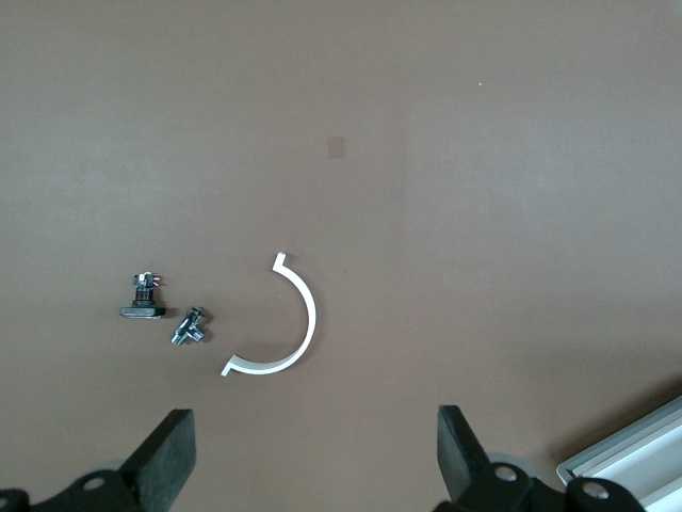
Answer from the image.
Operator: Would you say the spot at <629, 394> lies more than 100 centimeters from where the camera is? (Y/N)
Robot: N
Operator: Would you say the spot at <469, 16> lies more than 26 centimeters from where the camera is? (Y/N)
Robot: Y
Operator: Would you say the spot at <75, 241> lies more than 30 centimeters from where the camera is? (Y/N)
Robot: Y
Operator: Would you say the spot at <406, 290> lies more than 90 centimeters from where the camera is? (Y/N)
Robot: N
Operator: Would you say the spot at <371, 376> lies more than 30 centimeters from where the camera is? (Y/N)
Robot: Y
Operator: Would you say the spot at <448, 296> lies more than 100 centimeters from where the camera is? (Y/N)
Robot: N
